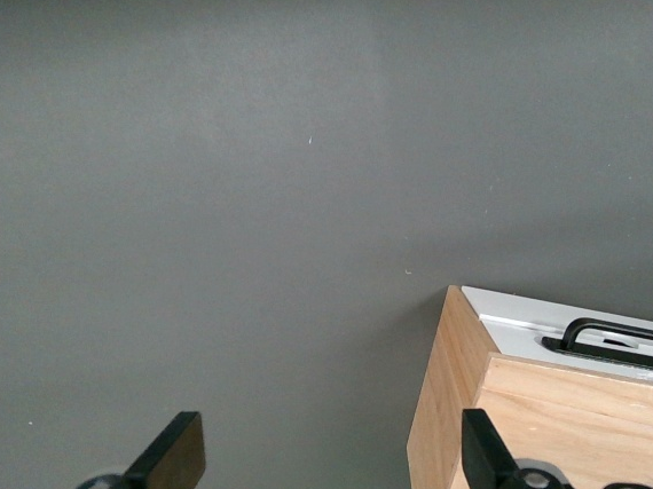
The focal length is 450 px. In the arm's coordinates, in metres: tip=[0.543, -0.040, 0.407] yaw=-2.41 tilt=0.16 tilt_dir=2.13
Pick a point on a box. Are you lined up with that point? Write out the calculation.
Box: pixel (565, 450)
Where the gripper would land: (362, 242)
Gap right in the image ≈ 0.189 m
Gap up in the image ≈ -0.160 m
Image right, in the arm's axes = (cos(yaw), sin(yaw)) = (cos(-2.41), sin(-2.41)) = (-0.744, -0.668)
Image up, in the arm's axes = (-sin(yaw), cos(yaw)) = (0.668, -0.744)
Move = gap right × image right + gap up × image up = 0.189 × (-0.744, -0.668) + (-0.160) × (0.668, -0.744) = (-0.247, -0.007) m
Goal = tip + move = (0.543, -0.040) + (-0.247, -0.007) = (0.296, -0.047) m
Distance to move = √((-0.247)² + (-0.007)²) = 0.247 m
Lined up (within 0.02 m)? 0.247 ≥ 0.02, so no
